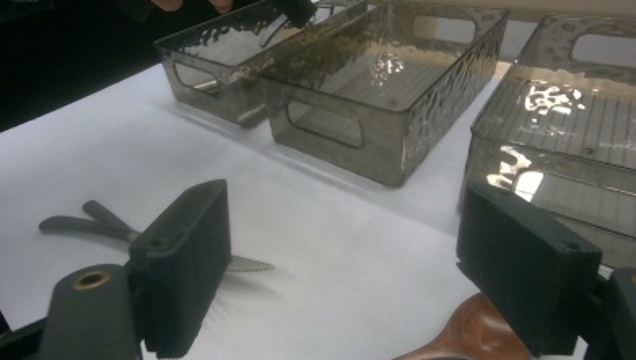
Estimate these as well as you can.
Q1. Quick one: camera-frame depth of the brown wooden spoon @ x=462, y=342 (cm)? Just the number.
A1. 19.5

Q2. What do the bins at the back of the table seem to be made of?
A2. They seem to be made of clear, smoky-tinted plastic.

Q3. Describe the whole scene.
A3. A white surface is seen between two dark gripper fingers. Three see-through, grey-tinted bins with handle cutouts stand in a row toward the back, and some utensils lie in front of them. The area beyond the table at the upper left is very dark.

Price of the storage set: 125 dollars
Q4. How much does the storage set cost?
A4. The storage set costs 125 dollars.

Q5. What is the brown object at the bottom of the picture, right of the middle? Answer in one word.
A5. Spoon

